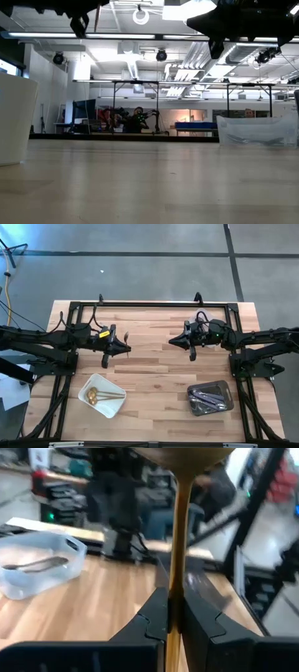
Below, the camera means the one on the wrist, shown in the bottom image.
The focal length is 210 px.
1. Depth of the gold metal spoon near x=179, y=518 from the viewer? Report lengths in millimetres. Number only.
88
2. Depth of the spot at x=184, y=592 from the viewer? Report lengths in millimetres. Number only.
95
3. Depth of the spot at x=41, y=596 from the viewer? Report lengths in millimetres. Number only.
476
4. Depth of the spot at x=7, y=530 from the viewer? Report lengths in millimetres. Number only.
662
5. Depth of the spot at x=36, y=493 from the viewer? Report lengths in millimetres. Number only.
3327
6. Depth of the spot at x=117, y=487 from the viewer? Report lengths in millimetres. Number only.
321
